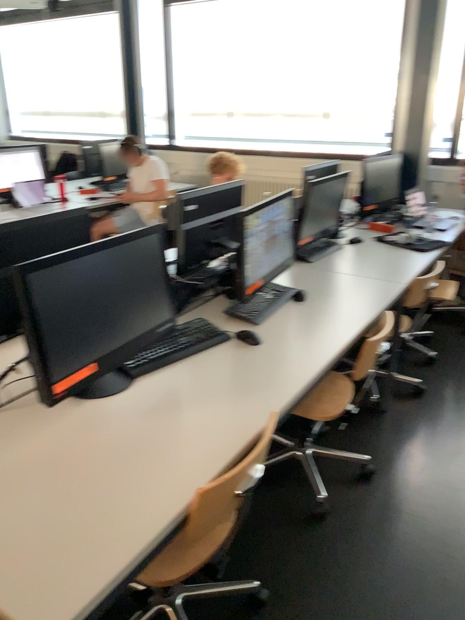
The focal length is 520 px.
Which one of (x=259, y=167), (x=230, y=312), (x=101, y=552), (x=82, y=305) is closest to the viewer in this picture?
(x=101, y=552)

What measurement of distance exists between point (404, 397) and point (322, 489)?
98 cm

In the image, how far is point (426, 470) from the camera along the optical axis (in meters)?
2.36

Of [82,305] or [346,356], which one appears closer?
[82,305]

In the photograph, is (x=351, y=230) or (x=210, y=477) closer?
(x=210, y=477)

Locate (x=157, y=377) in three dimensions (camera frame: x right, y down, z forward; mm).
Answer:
(-239, 240, 1661)

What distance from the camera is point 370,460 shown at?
7.84 feet

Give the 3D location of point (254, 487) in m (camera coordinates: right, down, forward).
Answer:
(0.07, 0.56, 1.58)

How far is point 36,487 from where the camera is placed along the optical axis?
1.19m

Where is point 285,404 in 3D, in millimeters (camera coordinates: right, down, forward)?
(160, 298, 1517)

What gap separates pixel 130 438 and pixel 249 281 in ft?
3.10

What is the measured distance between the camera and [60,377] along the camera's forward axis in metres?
1.39

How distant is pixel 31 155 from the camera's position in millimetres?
4695

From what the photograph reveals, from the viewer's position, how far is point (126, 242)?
61.5 inches

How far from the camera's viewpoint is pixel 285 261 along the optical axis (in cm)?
242

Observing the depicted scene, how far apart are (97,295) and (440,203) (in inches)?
152

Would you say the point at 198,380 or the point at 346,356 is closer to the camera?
the point at 198,380

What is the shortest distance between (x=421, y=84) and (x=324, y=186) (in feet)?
7.09

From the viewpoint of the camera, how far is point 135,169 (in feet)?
15.9

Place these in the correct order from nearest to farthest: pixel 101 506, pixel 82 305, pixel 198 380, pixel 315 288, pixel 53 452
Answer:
pixel 101 506 < pixel 53 452 < pixel 82 305 < pixel 198 380 < pixel 315 288

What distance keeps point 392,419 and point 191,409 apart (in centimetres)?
159

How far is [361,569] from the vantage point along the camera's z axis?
6.07 feet

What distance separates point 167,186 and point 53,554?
14.1ft
